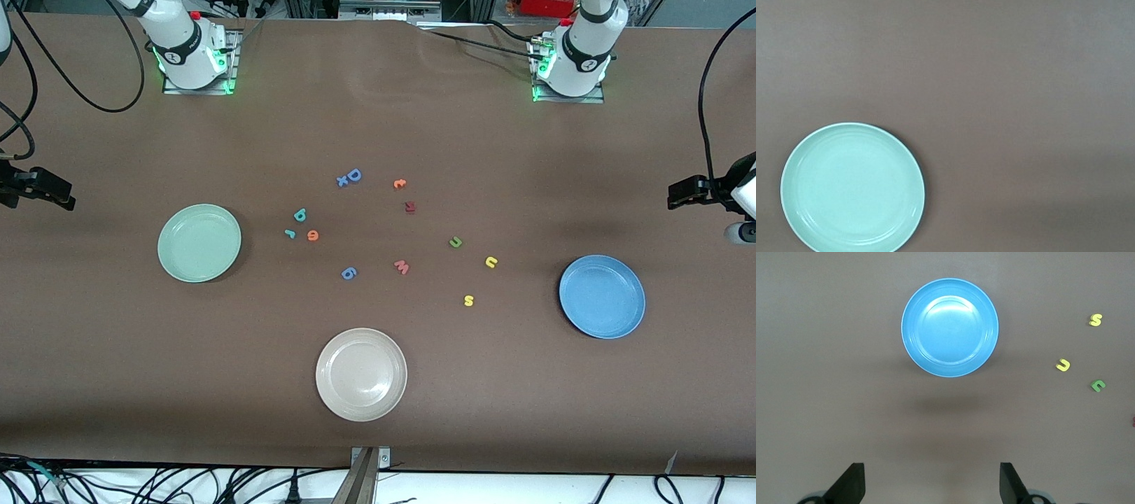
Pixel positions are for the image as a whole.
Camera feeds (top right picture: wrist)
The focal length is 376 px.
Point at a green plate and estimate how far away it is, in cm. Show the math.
Location: (853, 193)
Edge pixels: (780, 192), (924, 192)
Span in the image = 924 − 780 = 144 px
Actual span ≈ 19.9 cm
Distance from the camera = focal length × actual span / span in the image = 376 × 19.9 / 144 = 52.0 cm
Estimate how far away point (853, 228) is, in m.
0.540
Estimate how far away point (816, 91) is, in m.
0.518
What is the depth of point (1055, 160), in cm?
52.3
